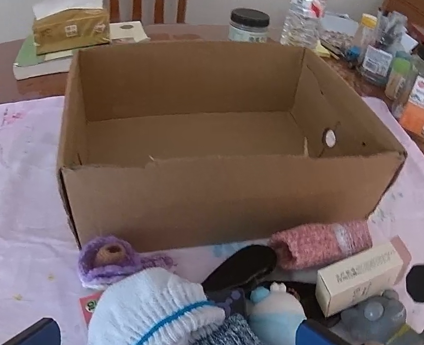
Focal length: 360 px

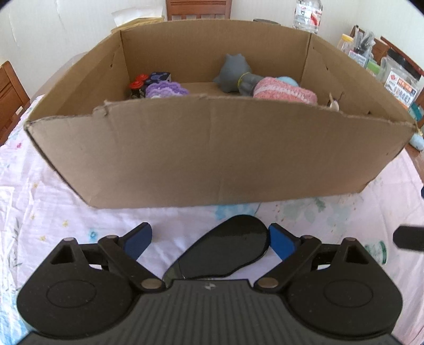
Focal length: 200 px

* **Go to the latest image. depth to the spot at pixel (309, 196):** 165 mm
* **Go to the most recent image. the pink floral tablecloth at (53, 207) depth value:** 157 mm
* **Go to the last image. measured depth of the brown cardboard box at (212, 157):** 107 mm
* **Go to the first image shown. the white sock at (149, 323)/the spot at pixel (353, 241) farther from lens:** the spot at pixel (353, 241)
